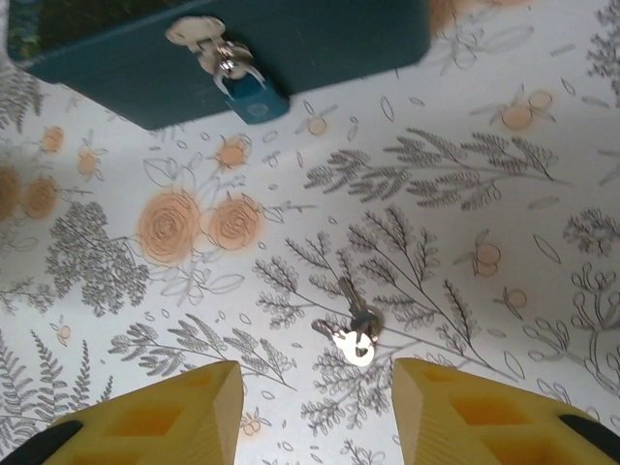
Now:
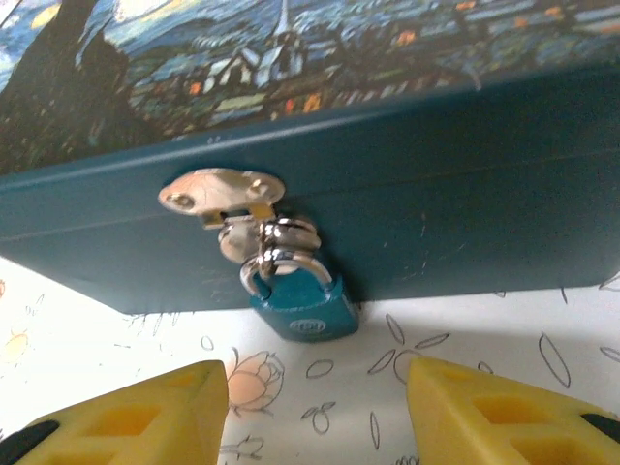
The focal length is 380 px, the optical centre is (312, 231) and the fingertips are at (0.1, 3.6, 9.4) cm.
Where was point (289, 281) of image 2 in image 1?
[242, 83]
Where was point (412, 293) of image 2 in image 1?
[313, 84]
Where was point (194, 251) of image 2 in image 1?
[187, 69]
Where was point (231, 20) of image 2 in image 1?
out of view
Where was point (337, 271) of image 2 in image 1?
[266, 73]
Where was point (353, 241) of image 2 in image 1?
[270, 53]
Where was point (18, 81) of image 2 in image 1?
out of view
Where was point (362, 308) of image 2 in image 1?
[290, 99]
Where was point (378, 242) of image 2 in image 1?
[284, 52]
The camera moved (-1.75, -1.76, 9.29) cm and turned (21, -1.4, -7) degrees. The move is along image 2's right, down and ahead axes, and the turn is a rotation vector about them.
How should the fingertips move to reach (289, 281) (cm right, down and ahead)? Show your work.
Same point in image 1: (242, 83)
Lens distortion: small
Corrected for the turn = (242, 83) rotated by (-21, 1.4, 7) degrees = (265, 223)
Parallax in y = 223 - 281 = -58 px
Pixels from centre = 223 - 231 = -8 px
Depth = (focal length * move down - pixels from centre * move ahead) / parallax = (380 * (-1.76) - (-8) * 9.29) / (-58) = (-668.8 - (-74.32)) / (-58) = -594.48 / (-58) = 10.2 cm
Right of the camera = (x - centre x) * depth / focal length = (289 - 312) * 10.2 / 380 = -0.6 cm
Down from the camera = (y - centre y) * depth / focal length = (281 - 231) * 10.2 / 380 = 1.3 cm
From the fingertips = (right, down, depth) - fingertips = (-0.6, 1.3, 10.2) - (0.1, 3.6, 9.4) = (-0.7, -2.3, 0.8) cm
Is that point where the fingertips would close? no
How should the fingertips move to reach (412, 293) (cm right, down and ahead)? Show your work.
Same point in image 1: (313, 84)
Lens distortion: small
Corrected for the turn = (313, 84) rotated by (-21, 1.4, 7) degrees = (330, 231)
Parallax in x = 330 - 412 = -82 px
Pixels from centre = 330 - 312 = 18 px
Depth = (focal length * move right - pixels from centre * move ahead) / parallax = (380 * (-1.75) - 18 * 9.29) / (-82) = (-665 - 167.22) / (-82) = -832.22 / (-82) = 10.1 cm
Right of the camera = (x - centre x) * depth / focal length = (412 - 312) * 10.1 / 380 = 2.7 cm
Down from the camera = (y - centre y) * depth / focal length = (293 - 231) * 10.1 / 380 = 1.6 cm
From the fingertips = (right, down, depth) - fingertips = (2.7, 1.6, 10.1) - (0.1, 3.6, 9.4) = (2.6, -2.0, 0.7) cm
Is that point where the fingertips would close? no
